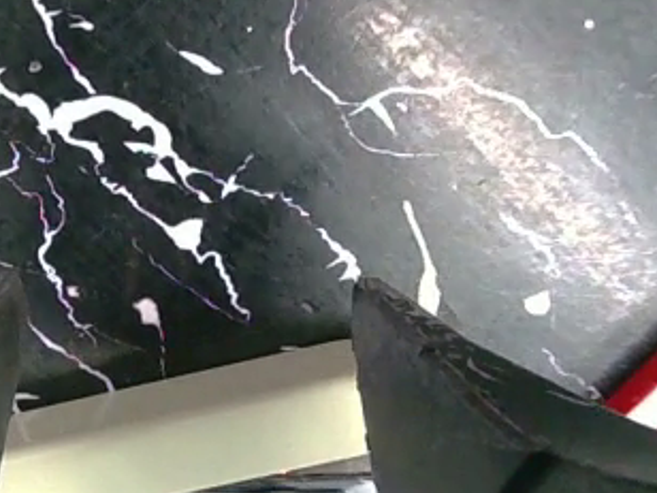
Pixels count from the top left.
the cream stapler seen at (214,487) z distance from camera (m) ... 0.181
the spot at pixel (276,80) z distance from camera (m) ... 0.186
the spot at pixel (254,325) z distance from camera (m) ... 0.198
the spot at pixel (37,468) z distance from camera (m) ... 0.171
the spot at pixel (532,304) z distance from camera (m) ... 0.203
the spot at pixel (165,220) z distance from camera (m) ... 0.190
